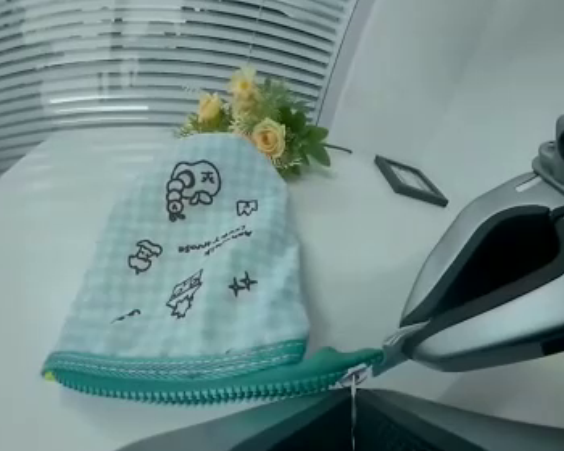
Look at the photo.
**Camera distance of the pale-blue checked fabric pouch at (192, 260)? No need to be exact.**
0.16 m.

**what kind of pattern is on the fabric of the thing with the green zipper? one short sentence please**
it has a pale blue and white checked pattern with black cartoon-style drawings and some lettering printed on it.

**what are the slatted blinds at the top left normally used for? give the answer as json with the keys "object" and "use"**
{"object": "slatted blinds", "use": "covering a window to control light and privacy"}

**How far off is the white counter at (361, 256) from whoever took this picture? No need to be exact.**
0.22 m.

**hey which is further back, pixel (239, 239) or pixel (300, 190)**
Pixel (300, 190).

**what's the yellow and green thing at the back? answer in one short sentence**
it's a bunch of yellow flowers with green leaves.

